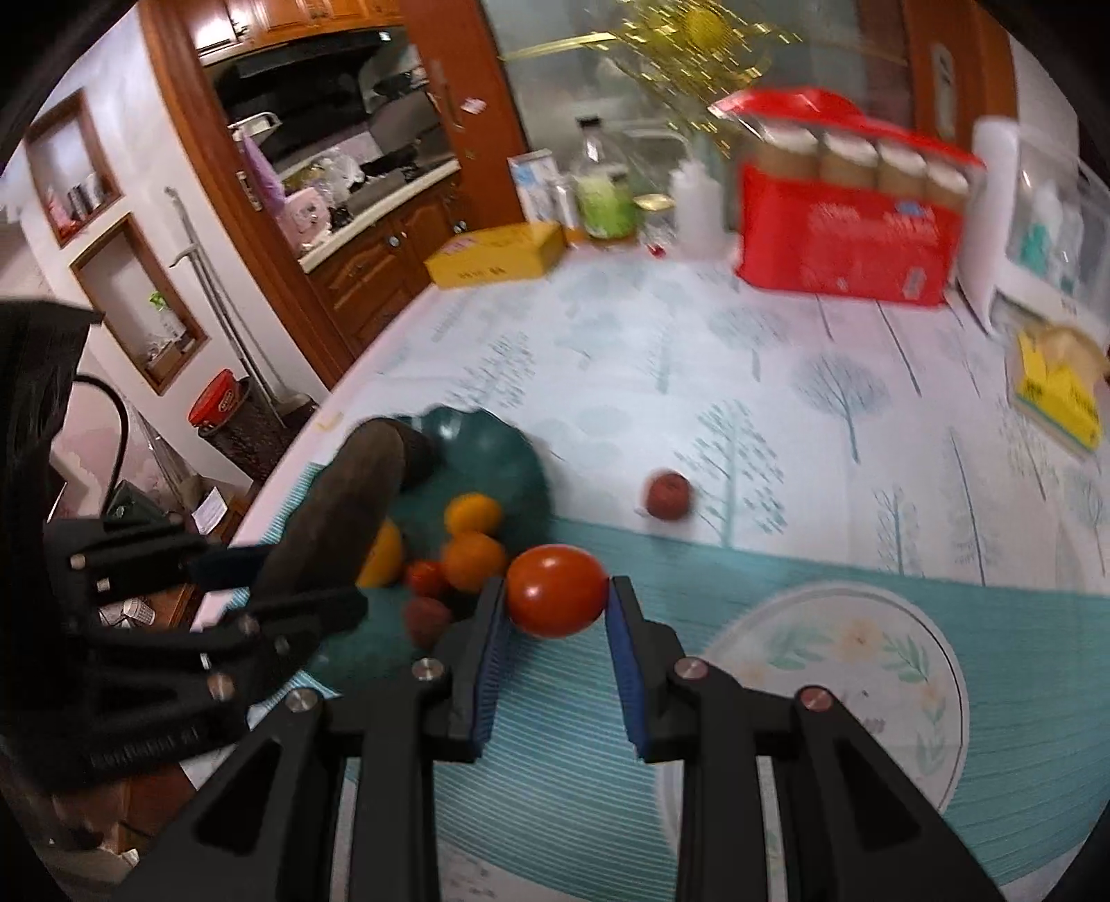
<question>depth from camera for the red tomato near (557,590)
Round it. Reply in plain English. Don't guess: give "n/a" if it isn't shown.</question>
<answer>From the lens, the red tomato near (557,590) is about 4 inches away.</answer>
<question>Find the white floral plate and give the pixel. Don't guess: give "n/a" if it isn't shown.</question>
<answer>(868,667)</answer>
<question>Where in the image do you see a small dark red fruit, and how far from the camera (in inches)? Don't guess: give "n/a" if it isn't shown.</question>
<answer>(668,495), 10 inches</answer>
